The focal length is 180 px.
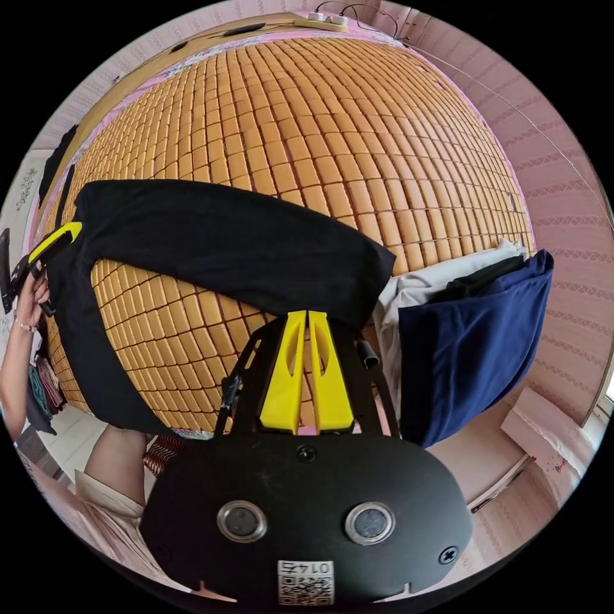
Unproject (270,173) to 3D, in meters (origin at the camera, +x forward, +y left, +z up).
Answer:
(0.160, 0.042, 0.153)

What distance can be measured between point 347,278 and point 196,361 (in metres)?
0.210

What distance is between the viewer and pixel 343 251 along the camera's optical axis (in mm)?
174

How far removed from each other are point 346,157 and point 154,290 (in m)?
0.286

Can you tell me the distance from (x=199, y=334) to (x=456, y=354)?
25.7cm

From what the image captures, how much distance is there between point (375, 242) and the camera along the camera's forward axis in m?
0.173

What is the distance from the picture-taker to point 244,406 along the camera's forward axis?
0.201ft

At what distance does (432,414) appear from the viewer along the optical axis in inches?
4.57

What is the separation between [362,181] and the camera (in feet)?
0.531

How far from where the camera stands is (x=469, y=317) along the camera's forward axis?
0.095 metres

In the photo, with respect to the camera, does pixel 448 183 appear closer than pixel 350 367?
No

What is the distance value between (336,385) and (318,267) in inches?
5.18

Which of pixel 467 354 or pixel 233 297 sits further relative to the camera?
pixel 233 297

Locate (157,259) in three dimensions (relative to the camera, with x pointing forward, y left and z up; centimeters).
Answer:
(16.9, 18.8, 6.6)

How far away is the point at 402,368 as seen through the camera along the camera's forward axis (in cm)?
14.3

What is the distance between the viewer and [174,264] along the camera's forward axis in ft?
0.566

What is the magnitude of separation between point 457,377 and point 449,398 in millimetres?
18

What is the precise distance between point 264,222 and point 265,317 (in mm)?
100

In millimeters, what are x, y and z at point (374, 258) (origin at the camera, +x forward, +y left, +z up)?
(173, -67, 57)

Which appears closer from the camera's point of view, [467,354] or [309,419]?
[467,354]

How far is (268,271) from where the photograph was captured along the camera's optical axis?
0.583 feet
